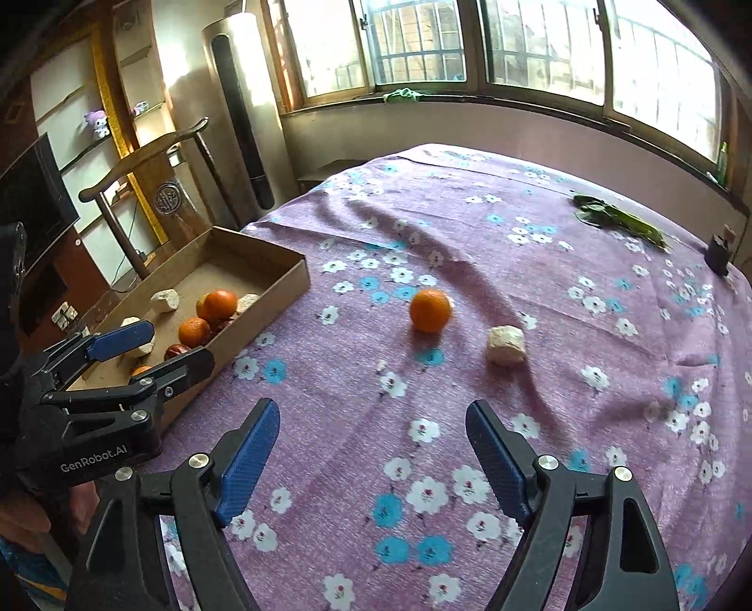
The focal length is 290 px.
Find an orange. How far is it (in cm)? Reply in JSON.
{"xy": [429, 306], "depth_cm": 22.3}
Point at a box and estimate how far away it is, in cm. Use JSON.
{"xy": [225, 259], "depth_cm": 36.1}
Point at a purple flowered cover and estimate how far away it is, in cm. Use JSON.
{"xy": [372, 508], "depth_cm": 15.2}
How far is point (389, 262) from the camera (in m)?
0.317
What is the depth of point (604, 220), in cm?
32.2
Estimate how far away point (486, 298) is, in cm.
24.3
